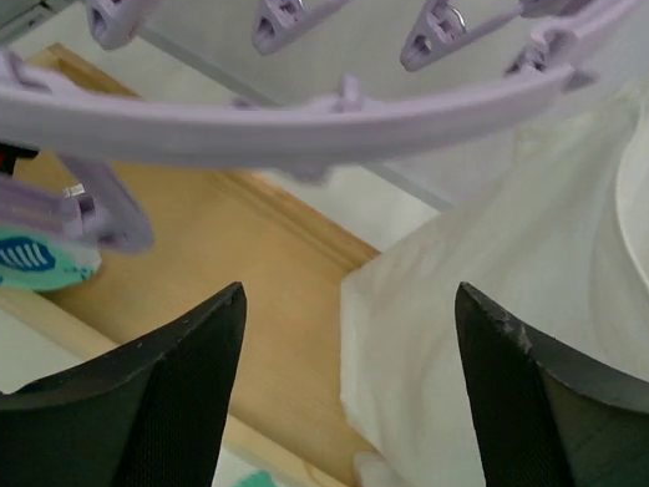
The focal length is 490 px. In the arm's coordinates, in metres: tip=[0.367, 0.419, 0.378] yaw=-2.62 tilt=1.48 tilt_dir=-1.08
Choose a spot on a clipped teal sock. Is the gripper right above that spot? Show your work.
Clipped teal sock: pixel (3, 257)
Going straight down, the gripper lands at: (218, 464)
Error right in the image ≈ -0.199 m
Error up in the image ≈ 0.133 m
Image right, in the arm's axes = (cos(yaw), sin(yaw)) = (cos(-2.62), sin(-2.62)) = (-0.867, -0.498)
Image up, in the arm's axes = (-sin(yaw), cos(yaw)) = (0.498, -0.867)
Move = error right × image right + error up × image up = -0.199 × (-0.867, -0.498) + 0.133 × (0.498, -0.867) = (0.239, -0.016) m
New position = tip + move = (0.367, 0.419) + (0.239, -0.016) = (0.606, 0.403) m
Distance to move = √(0.239² + (-0.016)²) = 0.240 m
Lined up (within 0.02 m)? 0.240 ≥ 0.02, so no
